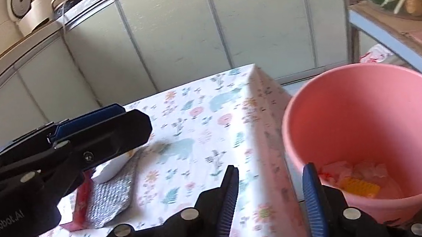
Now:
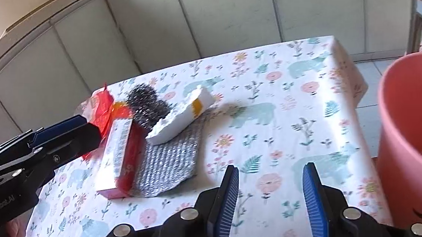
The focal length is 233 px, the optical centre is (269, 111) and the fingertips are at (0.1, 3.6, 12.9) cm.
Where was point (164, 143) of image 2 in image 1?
[107, 181]
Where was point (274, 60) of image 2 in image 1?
[198, 96]
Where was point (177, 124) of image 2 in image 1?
[115, 164]
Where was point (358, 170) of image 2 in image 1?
[254, 197]
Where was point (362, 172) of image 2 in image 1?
[258, 198]
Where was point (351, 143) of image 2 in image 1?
[251, 171]
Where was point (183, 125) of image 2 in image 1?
[121, 164]
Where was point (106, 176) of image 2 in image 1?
[66, 211]
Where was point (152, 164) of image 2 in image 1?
[98, 200]
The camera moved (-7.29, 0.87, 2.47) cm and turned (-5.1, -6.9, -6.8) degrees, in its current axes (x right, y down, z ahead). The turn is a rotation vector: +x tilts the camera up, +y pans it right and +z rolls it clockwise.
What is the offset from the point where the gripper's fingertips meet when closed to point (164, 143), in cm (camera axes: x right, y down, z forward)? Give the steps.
Match in image 1: (107, 181)
Lens distortion: too large to triangulate
Estimated depth ≈ 25.9 cm
Right of the camera ≈ -12.7 cm
Down from the camera ≈ 3.8 cm
From the fingertips = (right, down, depth) - fingertips = (-12.7, 3.8, 25.9) - (0.1, 3.6, 12.9) = (-12.8, 0.2, 13.0) cm
Between the fingers? no
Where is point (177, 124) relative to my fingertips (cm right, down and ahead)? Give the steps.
Match in image 1: (115, 164)
Lens distortion: too large to triangulate
Estimated depth ≈ 25.8 cm
Right of the camera ≈ -10.9 cm
Down from the camera ≈ 1.6 cm
From the fingertips = (right, down, depth) - fingertips = (-10.9, 1.6, 25.8) - (0.1, 3.6, 12.9) = (-11.0, -2.0, 12.9) cm
Between the fingers? no
